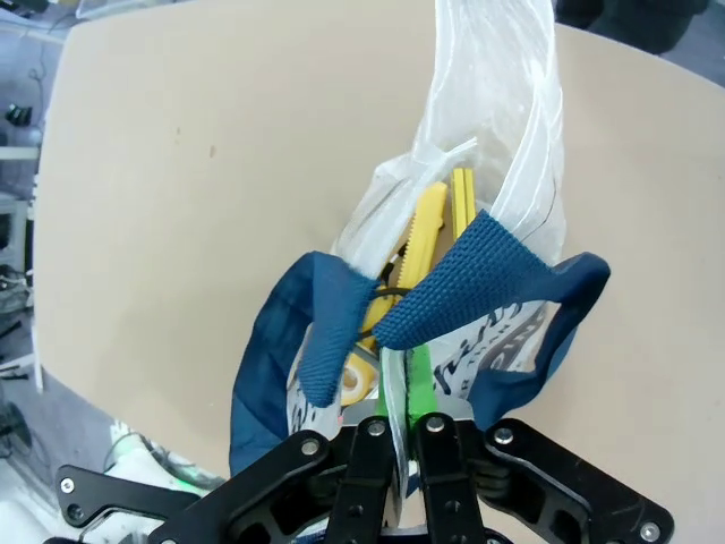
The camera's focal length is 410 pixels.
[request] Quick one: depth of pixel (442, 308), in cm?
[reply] 11.3 cm
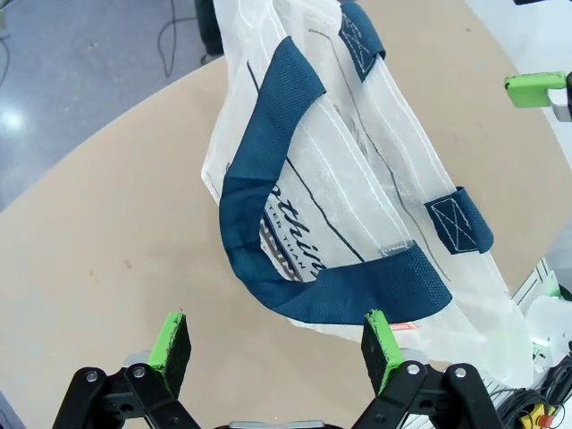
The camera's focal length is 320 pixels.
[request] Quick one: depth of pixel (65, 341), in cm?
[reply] 37.5 cm
